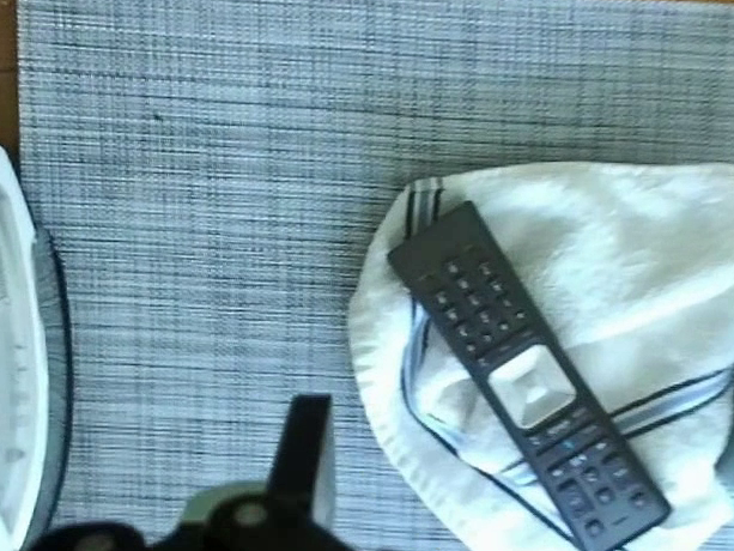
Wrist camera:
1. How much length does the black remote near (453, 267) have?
18.5 cm
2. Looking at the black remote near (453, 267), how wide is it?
4.5 cm
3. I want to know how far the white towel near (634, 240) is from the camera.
43.6 cm
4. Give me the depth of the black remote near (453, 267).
43.0 cm
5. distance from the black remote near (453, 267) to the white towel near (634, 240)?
9.1 cm
